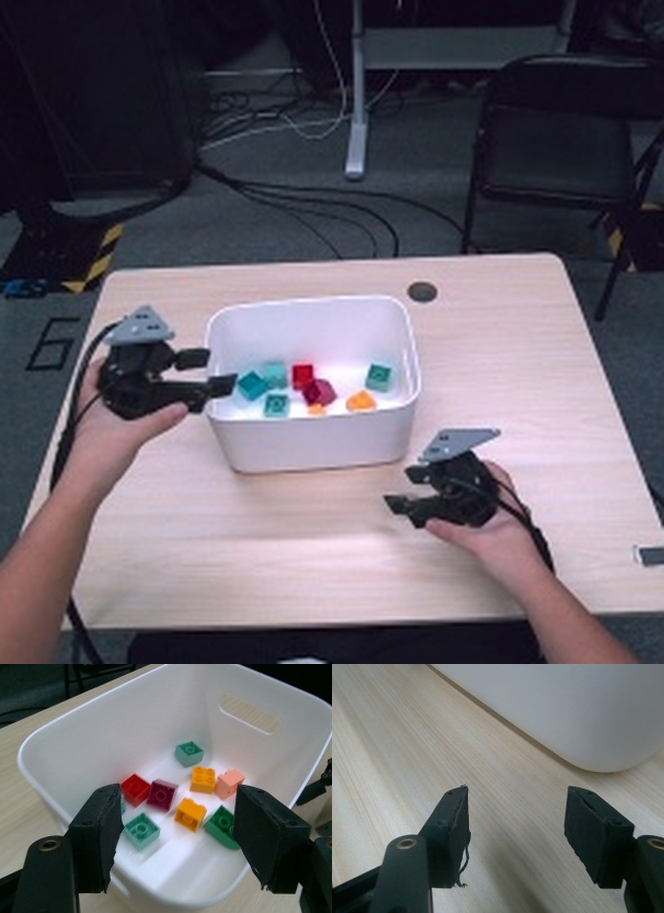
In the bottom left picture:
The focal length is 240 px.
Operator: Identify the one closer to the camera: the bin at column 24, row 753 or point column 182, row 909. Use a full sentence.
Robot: Of the two, the bin at column 24, row 753 and point column 182, row 909, the one nearest the camera is point column 182, row 909.
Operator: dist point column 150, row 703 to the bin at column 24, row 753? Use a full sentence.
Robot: distance from point column 150, row 703 to the bin at column 24, row 753 is roughly 15.8 centimetres
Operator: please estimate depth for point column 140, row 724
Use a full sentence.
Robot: The camera sees point column 140, row 724 at a depth of 28.9 centimetres.
